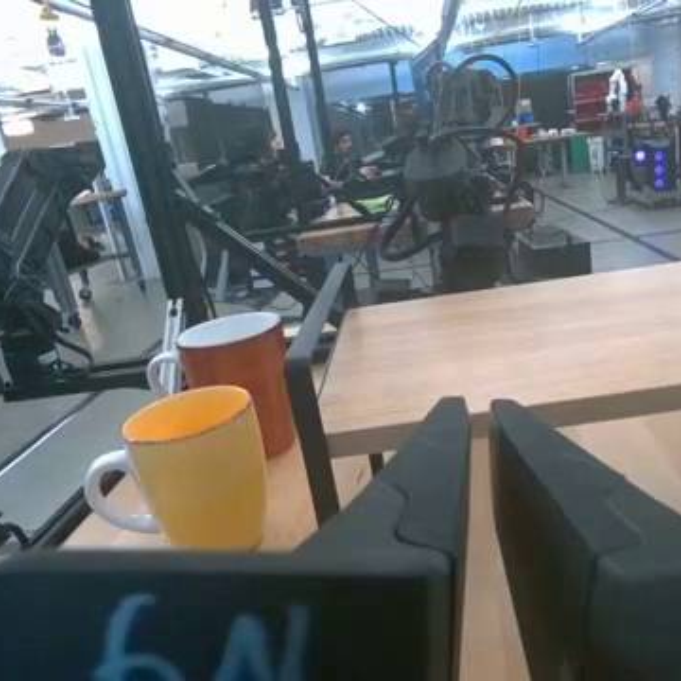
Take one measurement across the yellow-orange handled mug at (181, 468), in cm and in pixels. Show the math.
Actual size ~ 11.5 cm
Edges: (89, 468), (263, 468)
Size in the image = 263 - 89 = 174 px
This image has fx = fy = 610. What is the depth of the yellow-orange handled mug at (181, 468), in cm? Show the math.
Depth = focal length * actual size / size in the image = 610 * 11.5 / 174 = 40.3 cm
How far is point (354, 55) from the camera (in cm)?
370.0
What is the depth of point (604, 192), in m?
4.20
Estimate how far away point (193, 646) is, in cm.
3.5
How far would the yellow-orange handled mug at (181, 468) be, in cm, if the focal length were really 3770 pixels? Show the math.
Depth = focal length * actual size / size in the image = 3770 * 11.5 / 174 = 249.2 cm
